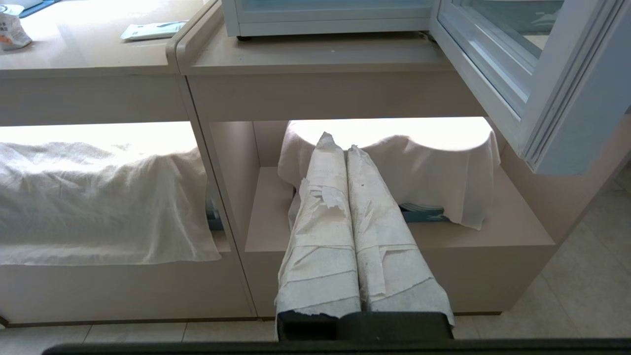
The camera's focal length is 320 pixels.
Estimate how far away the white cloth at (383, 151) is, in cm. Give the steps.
Physical span ≈ 53.2 cm
Edge pixels: (286, 129), (492, 176)
Span in the image = √((492 - 286)² + (176 - 129)²) = 211 px
Distance from the camera = focal length × physical span / span in the image = 320 × 53.2 / 211 = 80.7 cm
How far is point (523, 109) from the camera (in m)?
0.267
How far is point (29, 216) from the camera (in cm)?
83.3
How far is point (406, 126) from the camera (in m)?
0.773
